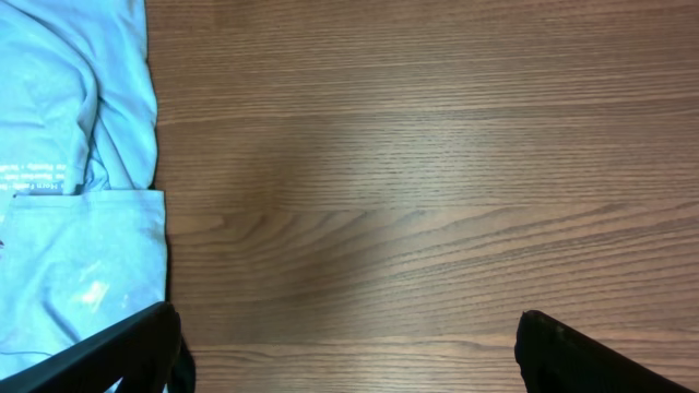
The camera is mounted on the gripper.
1. Give me the side offset to the garment located at (83, 254), measured from the fingertips. [centimetres] Round it.
left 23
2. Forward gap along the gripper's axis between gripper tips and the garment located at (83, 254)? [centimetres] Round it. Just the number.
18
